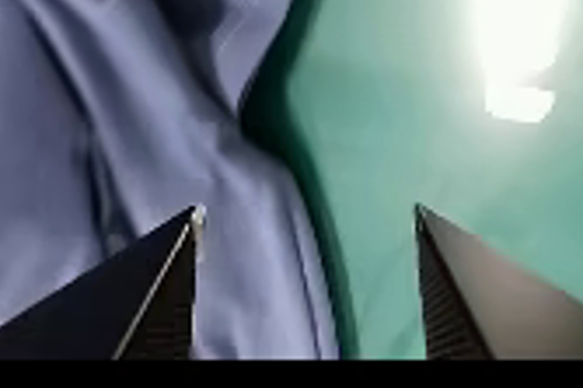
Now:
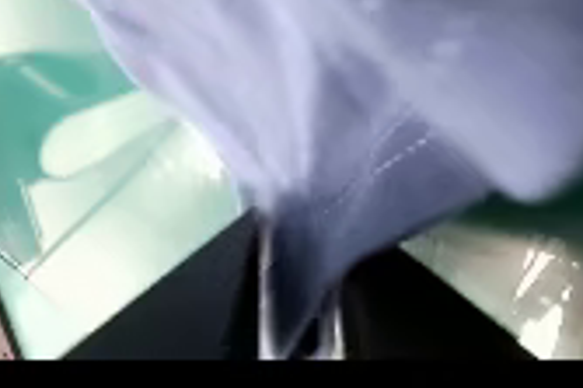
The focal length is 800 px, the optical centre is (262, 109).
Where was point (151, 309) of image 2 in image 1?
on the gripper
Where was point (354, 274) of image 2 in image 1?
on the gripper
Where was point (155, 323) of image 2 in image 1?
on the gripper
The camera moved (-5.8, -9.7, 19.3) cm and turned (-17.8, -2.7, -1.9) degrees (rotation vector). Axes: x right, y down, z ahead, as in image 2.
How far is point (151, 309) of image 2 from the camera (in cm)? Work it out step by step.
In image 1: it moves with the camera, so can't triangulate
Estimated depth ≈ 11.8 cm
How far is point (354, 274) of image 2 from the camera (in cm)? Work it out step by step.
In image 1: it moves with the camera, so can't triangulate
Estimated depth ≈ 13.6 cm
